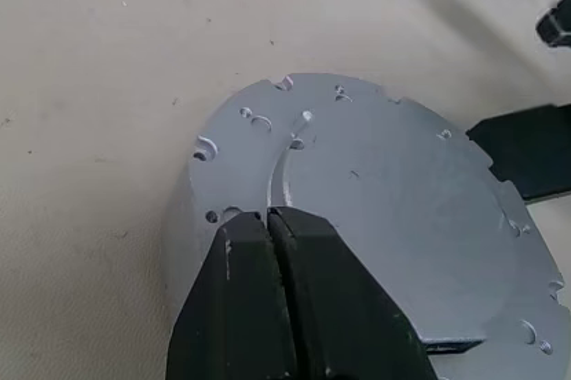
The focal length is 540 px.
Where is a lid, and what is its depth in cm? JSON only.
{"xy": [412, 231], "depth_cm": 12.5}
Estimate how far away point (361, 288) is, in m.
0.071
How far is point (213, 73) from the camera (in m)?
0.184
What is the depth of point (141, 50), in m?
0.177
